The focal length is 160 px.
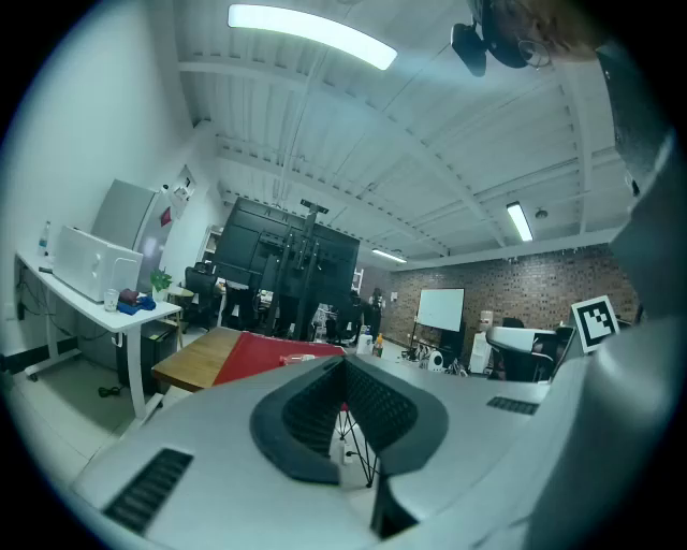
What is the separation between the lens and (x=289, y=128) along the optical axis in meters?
1.715

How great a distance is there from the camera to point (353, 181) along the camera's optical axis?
2632 millimetres

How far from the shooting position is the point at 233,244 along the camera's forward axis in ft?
3.875

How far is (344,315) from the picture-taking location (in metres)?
3.298

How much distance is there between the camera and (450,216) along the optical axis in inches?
115.05

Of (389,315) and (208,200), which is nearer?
(208,200)

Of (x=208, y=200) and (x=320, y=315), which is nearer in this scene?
(x=208, y=200)

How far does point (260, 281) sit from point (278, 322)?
1.066 metres

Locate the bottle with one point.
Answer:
(297,358)

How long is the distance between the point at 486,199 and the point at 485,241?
5.831 feet

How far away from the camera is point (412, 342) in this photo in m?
4.099

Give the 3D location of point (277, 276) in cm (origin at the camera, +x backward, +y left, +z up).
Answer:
(-117.7, 50.6, -3.1)

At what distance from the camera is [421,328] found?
4.034m

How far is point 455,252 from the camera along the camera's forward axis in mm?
4188

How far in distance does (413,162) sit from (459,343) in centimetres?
387.3

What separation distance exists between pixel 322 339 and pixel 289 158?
3796 mm

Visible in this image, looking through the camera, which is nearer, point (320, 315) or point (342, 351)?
point (342, 351)

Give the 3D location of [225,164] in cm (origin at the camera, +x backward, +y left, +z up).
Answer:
(-240.4, 229.8, 208.9)
